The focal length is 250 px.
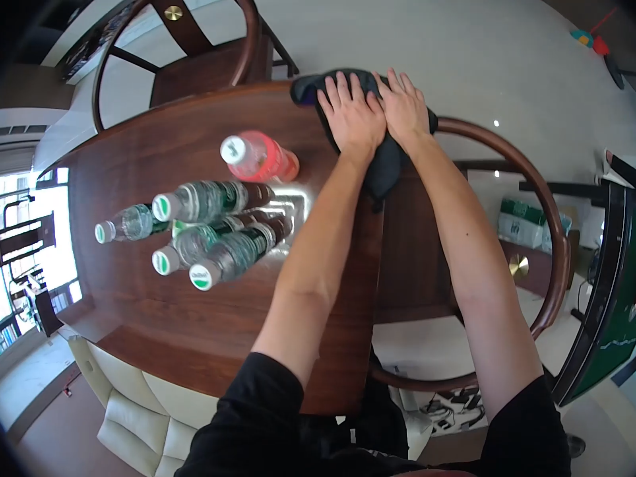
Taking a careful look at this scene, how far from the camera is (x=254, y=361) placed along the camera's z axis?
0.725 ft

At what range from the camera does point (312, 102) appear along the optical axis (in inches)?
15.98

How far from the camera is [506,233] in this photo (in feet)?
3.204

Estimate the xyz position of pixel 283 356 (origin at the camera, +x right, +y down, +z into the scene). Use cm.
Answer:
(-3.6, 11.6, 22.2)

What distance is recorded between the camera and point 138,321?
0.637 m

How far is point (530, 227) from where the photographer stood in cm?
76.8

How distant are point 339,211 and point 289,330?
16.1cm

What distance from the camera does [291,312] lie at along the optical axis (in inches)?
9.81

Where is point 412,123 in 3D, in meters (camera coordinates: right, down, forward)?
(0.149, -0.188, 0.342)

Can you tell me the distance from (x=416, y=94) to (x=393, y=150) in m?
0.120

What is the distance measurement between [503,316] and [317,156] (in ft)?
1.267

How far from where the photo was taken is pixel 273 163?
290 millimetres

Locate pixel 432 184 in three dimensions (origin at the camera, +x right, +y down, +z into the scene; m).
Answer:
(0.150, -0.073, 0.293)

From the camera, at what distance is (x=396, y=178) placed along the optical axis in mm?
430

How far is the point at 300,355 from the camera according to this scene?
0.746 feet
